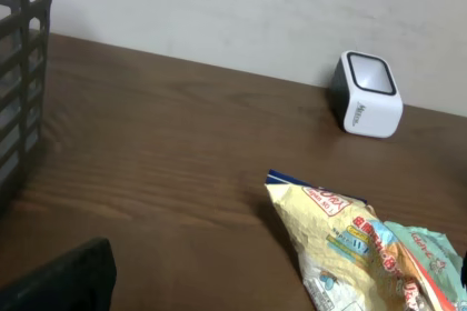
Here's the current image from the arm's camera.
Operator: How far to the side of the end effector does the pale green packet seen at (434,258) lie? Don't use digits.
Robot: Four inches right
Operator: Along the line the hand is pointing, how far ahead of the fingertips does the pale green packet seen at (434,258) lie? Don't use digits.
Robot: Five inches
